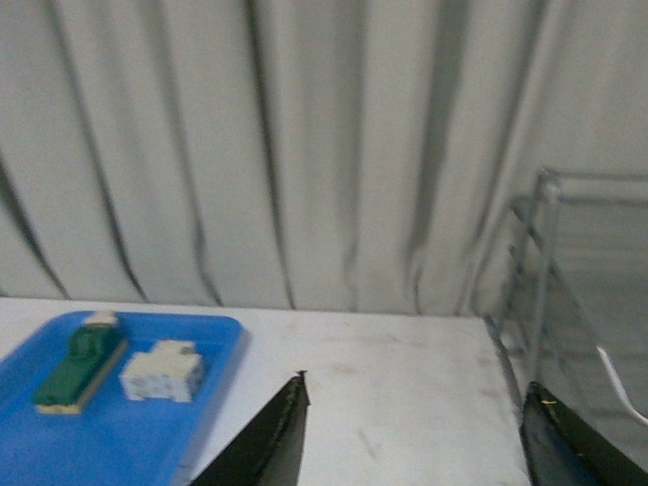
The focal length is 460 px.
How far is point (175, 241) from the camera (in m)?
0.592
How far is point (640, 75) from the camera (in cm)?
46.6
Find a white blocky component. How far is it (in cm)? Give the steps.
Location: (167, 372)
Edges: (124, 369), (202, 371)
Size in pixels = √((202 − 124)² + (371 − 369)²) = 78 px
Actual size ≈ 8.5 cm
Depth = focal length × actual size ÷ size in pixels = 460 × 8.5 ÷ 78 = 50.1 cm
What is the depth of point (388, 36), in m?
0.450
